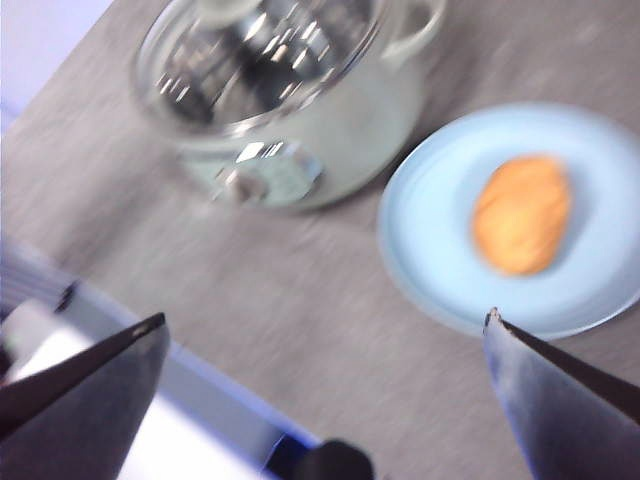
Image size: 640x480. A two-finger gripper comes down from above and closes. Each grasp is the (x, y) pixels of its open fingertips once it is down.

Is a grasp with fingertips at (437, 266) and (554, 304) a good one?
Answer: No

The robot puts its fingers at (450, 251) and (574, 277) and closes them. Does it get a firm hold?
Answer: No

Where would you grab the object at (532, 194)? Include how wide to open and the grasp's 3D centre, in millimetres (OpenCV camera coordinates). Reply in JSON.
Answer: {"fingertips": [[465, 204], [581, 236]], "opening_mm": 82, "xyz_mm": [141, -14, 332]}

